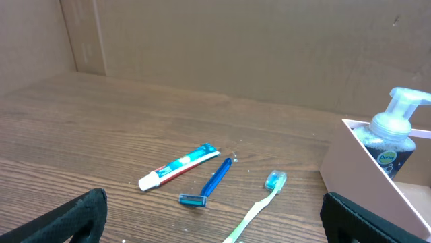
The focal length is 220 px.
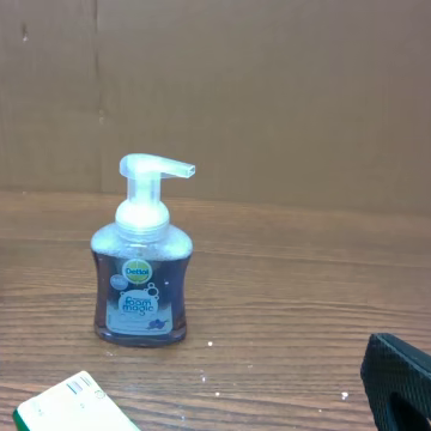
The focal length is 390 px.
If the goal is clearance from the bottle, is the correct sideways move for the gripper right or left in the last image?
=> right
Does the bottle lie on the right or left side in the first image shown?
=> right
